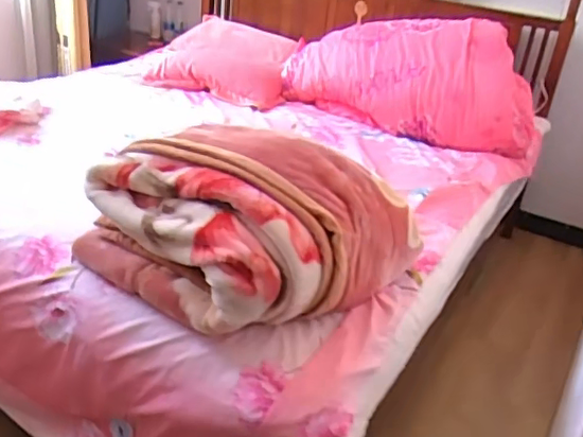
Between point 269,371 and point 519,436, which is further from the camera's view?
point 519,436

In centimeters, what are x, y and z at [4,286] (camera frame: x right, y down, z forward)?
(-62.6, 14.9, 133.8)

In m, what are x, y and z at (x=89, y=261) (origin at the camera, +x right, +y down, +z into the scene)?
(-0.435, 0.093, 1.322)

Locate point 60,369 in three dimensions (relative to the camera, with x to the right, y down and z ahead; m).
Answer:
(-0.482, 0.316, 1.282)

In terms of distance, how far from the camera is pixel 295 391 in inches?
41.16

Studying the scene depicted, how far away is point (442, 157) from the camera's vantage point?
2190 mm

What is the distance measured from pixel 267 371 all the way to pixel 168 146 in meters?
0.524

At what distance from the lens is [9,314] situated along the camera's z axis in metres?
1.329

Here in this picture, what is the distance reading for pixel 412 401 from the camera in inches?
77.63

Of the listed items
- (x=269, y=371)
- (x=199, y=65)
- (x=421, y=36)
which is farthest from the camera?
(x=199, y=65)

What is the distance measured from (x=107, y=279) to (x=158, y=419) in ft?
1.058

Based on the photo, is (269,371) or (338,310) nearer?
(269,371)

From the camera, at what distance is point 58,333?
1271mm

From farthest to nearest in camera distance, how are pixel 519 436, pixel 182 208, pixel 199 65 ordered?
pixel 199 65
pixel 519 436
pixel 182 208

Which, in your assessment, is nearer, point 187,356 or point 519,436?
point 187,356

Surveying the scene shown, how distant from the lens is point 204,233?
1.124 m

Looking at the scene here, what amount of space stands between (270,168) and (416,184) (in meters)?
0.767

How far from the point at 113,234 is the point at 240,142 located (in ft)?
1.101

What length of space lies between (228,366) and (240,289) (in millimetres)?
178

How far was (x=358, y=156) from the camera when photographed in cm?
208.0

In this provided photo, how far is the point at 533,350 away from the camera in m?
2.179

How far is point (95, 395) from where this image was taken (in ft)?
4.066

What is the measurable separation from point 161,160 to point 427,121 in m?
1.254
